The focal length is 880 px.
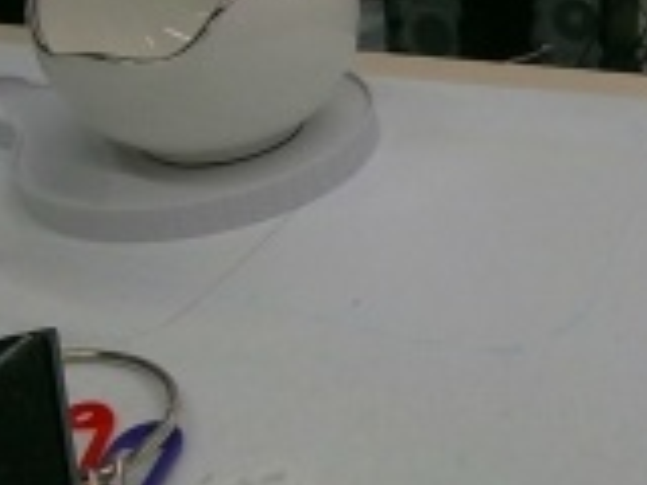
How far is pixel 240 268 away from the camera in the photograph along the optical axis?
1.090ft

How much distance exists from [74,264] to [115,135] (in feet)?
0.184

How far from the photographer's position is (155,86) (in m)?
0.336

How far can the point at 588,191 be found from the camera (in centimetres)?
34.5

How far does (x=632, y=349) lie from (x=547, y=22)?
1662mm

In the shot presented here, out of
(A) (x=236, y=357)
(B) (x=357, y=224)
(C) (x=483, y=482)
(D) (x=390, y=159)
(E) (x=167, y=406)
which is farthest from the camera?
(D) (x=390, y=159)

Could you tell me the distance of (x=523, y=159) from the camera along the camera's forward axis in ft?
1.236

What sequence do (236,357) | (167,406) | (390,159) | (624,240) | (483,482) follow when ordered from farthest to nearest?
(390,159)
(624,240)
(236,357)
(167,406)
(483,482)

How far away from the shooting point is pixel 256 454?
24.7 cm

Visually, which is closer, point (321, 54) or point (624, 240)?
point (624, 240)

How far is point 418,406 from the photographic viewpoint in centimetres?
25.4

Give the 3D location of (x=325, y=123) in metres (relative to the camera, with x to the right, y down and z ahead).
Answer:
(0.002, -0.052, 0.401)

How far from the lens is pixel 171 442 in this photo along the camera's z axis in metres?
0.250

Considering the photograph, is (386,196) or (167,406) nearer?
(167,406)

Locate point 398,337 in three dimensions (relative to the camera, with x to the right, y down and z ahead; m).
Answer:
(0.025, 0.031, 0.283)

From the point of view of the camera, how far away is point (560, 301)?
28.7 centimetres

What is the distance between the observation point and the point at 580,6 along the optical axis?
1755 millimetres

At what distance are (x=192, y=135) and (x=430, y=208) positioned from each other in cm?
9.8

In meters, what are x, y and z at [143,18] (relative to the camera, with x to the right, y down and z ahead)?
(-0.081, -0.101, 0.420)

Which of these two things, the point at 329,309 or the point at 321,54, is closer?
the point at 329,309

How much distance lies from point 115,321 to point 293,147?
115 millimetres

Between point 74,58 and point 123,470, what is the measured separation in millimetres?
175
